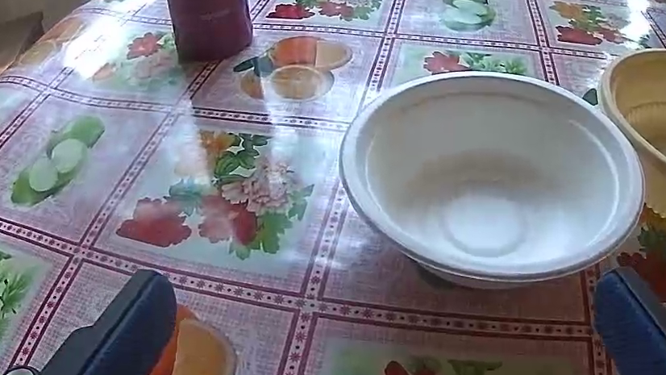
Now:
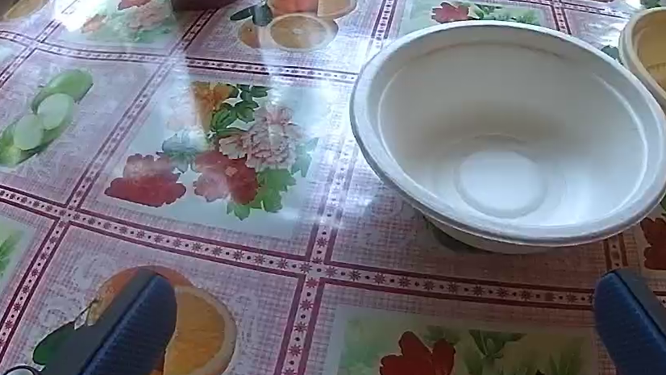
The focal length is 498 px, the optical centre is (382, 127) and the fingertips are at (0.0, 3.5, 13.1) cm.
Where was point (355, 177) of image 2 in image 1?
[347, 220]
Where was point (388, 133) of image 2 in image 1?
[375, 180]
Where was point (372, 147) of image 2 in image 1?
[359, 194]
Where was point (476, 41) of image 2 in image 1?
[460, 92]
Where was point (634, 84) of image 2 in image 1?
[608, 127]
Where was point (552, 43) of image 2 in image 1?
[532, 91]
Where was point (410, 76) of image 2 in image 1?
[397, 125]
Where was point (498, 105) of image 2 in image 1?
[481, 151]
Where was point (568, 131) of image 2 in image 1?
[547, 173]
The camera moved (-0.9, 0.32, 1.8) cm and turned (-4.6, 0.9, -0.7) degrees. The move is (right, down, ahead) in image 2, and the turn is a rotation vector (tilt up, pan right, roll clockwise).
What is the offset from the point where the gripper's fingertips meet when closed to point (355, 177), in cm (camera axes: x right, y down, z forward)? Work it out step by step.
Same point in image 1: (347, 220)
Lens distortion: small
Corrected for the turn = (347, 220) rotated by (4.6, -0.9, 0.7) degrees = (339, 179)
Parallax in x = 339 - 355 = -16 px
Pixels from centre = 339 - 382 = -43 px
Depth = (focal length * move right - pixels from centre * move ahead) / parallax = (498 * (-0.9) - (-43) * 1.8) / (-16) = (-448.2 - (-77.4)) / (-16) = -370.8 / (-16) = 23.2 cm
Right of the camera = (x - centre x) * depth / focal length = (355 - 382) * 23.2 / 498 = -1.3 cm
Down from the camera = (y - centre y) * depth / focal length = (177 - 127) * 23.2 / 498 = 2.3 cm
Offset = (right, down, depth) - fingertips = (-1.3, 2.3, 23.2) - (0.0, 3.5, 13.1) = (-1.3, -1.2, 10.1) cm
Is that point where the fingertips would close? no
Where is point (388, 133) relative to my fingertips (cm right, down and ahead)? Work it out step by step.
Same point in image 1: (375, 180)
Lens distortion: small
Corrected for the turn = (375, 180) rotated by (4.6, -0.9, 0.7) degrees = (367, 140)
Parallax in x = 367 - 388 = -21 px
Pixels from centre = 367 - 382 = -15 px
Depth = (focal length * move right - pixels from centre * move ahead) / parallax = (498 * (-0.9) - (-15) * 1.8) / (-21) = (-448.2 - (-27)) / (-21) = -421.2 / (-21) = 20.1 cm
Right of the camera = (x - centre x) * depth / focal length = (388 - 382) * 20.1 / 498 = 0.2 cm
Down from the camera = (y - centre y) * depth / focal length = (133 - 127) * 20.1 / 498 = 0.2 cm
Offset = (right, down, depth) - fingertips = (0.2, 0.2, 20.1) - (0.0, 3.5, 13.1) = (0.2, -3.3, 7.0) cm
Is that point where the fingertips would close? no
